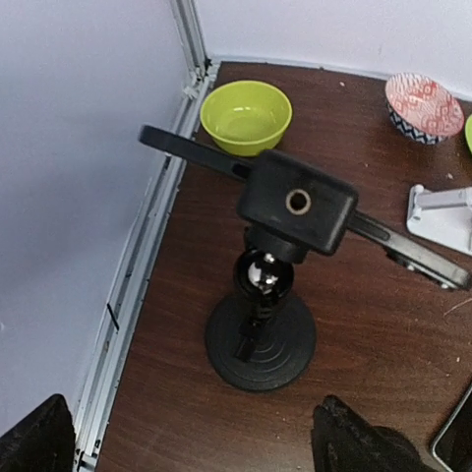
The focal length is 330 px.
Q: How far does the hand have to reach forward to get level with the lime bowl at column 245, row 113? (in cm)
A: 40.1 cm.
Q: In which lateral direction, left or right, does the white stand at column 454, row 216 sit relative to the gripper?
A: Right.
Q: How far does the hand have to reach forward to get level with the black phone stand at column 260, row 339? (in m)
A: 0.176 m.
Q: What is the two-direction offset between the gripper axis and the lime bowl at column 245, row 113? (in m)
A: 0.072 m right, then 0.077 m up.
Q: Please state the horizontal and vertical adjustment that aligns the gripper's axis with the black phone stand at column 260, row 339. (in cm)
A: 6.4 cm right, then 11.9 cm down.
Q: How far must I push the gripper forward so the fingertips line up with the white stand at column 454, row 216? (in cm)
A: 24.0 cm.
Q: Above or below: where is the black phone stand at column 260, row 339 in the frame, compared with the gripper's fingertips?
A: Above.
